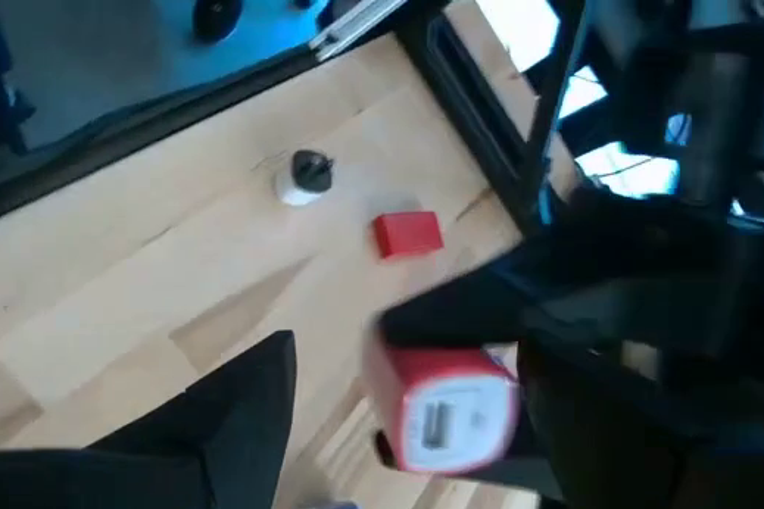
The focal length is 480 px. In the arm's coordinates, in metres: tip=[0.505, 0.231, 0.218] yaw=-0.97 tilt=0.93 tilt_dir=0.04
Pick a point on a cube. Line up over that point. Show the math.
Cube: at (451, 412)
Where the gripper would land: (416, 346)
Offset right in the image ≈ 0.008 m
Offset up in the image ≈ -0.014 m
Image right, in the arm's axes = (cos(yaw), sin(yaw)) = (cos(-0.97), sin(-0.97)) = (0.565, -0.825)
Image up, in the arm's axes = (-sin(yaw), cos(yaw)) = (0.825, 0.565)
Move = offset right * image right + offset up * image up = 0.008 * (0.565, -0.825) + (-0.014) * (0.825, 0.565) = (-0.007, -0.015) m
Target = tip + move = (0.505, 0.231) + (-0.007, -0.015) = (0.498, 0.216) m
Length of the move = sqrt((-0.007)^2 + (-0.015)^2) = 0.017 m
Lined up before moving (within 0.02 m)? 0.017 < 0.02, so yes
